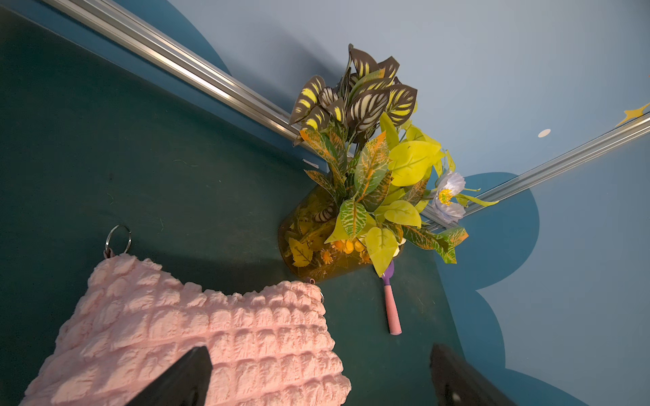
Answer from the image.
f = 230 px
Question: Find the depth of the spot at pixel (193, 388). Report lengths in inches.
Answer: about 3.2 inches

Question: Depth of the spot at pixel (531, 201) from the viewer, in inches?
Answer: about 26.8 inches

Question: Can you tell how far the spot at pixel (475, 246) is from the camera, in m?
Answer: about 0.763 metres

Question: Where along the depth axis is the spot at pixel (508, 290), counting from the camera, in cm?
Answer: about 67.6 centimetres

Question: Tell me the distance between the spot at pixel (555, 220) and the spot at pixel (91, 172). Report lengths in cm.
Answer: about 100.2 centimetres

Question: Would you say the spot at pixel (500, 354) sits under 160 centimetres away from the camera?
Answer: yes

